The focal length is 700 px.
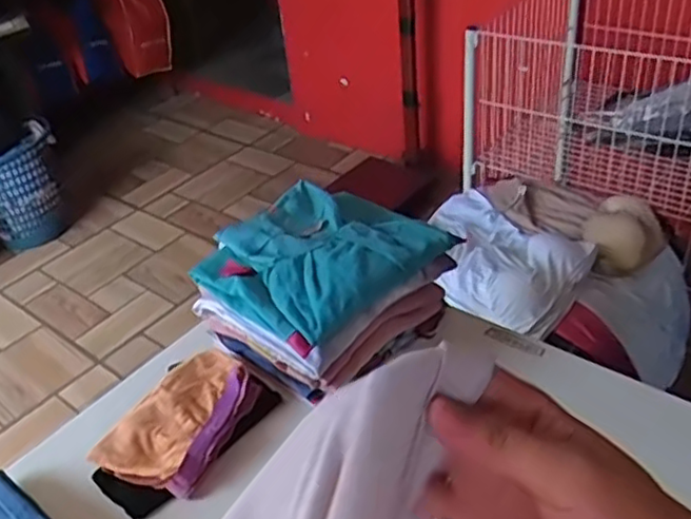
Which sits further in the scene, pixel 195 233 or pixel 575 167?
pixel 195 233

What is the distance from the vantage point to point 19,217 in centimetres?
251.6

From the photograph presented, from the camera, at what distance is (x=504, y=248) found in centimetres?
144.2

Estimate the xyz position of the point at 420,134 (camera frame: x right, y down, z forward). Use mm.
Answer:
(279, -464, 2621)

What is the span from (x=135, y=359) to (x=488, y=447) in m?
1.935

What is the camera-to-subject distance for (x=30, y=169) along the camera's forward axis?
242.8cm

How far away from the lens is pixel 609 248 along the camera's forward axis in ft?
4.431

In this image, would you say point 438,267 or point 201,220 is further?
point 201,220

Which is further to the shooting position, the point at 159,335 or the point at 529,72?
the point at 159,335

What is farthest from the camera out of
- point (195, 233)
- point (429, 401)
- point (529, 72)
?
point (195, 233)

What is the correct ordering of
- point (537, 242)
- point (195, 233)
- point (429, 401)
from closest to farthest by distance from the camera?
point (429, 401)
point (537, 242)
point (195, 233)

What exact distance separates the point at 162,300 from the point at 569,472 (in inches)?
82.38

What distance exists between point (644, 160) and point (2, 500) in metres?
1.540

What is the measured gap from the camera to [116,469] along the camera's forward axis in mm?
734

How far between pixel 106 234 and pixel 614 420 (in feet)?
7.292

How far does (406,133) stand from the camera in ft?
8.773

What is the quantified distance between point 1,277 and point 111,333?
621mm

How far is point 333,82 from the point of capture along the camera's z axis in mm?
2842

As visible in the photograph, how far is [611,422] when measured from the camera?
82.8 centimetres

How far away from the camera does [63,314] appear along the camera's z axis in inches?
88.70

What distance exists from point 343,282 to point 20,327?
1811 millimetres

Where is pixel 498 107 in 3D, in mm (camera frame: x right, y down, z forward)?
(379, -378, 1759)

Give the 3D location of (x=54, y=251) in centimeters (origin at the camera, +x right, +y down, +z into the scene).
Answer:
(-109.2, -3.0, 259.2)
